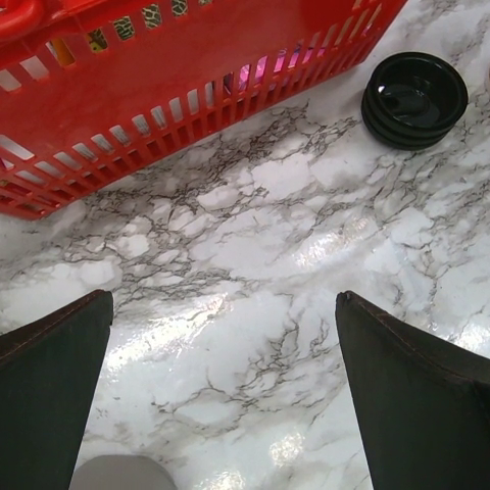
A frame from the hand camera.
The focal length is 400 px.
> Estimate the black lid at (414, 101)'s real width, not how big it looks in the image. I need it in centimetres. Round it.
9 centimetres, roughly.
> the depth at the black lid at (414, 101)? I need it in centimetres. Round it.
About 38 centimetres from the camera.
